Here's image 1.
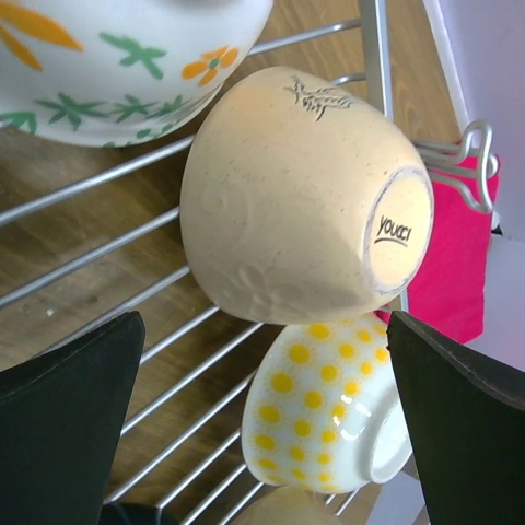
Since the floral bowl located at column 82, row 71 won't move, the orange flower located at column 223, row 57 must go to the left in the image to meet it.
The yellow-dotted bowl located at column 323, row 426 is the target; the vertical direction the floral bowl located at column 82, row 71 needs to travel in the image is down.
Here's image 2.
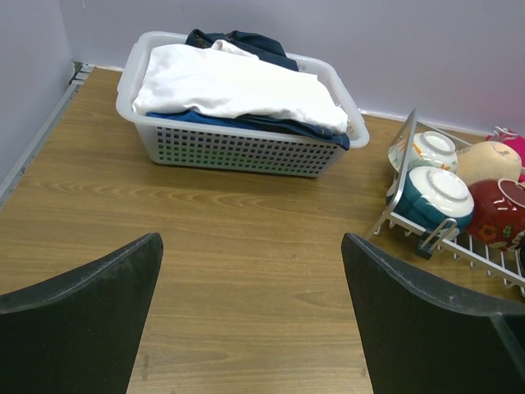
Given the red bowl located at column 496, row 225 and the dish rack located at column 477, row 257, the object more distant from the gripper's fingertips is the red bowl.
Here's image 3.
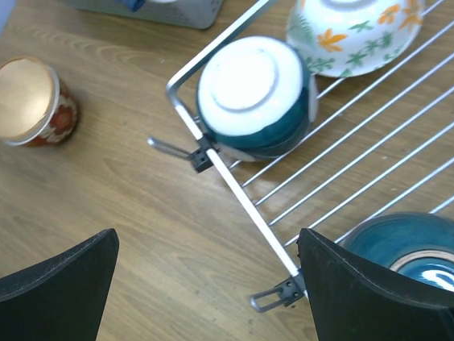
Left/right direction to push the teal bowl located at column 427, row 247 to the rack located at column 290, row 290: left.
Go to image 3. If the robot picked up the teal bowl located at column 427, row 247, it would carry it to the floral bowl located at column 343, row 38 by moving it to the left in the frame.
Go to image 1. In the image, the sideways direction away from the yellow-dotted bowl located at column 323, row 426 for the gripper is left.
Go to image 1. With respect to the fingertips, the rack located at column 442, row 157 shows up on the right side of the frame.
